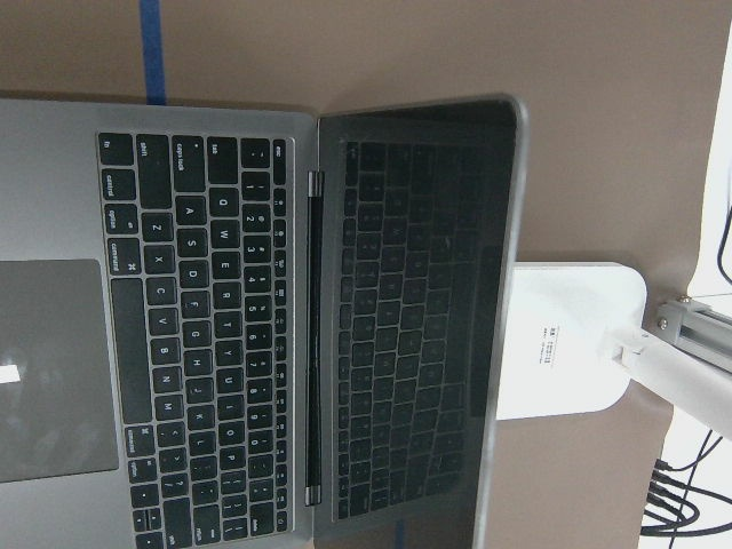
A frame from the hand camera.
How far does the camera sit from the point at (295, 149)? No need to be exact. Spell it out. Thirty-two centimetres
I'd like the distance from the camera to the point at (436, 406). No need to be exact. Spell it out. Twenty-four centimetres
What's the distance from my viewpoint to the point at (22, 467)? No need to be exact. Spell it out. Thirty-two centimetres
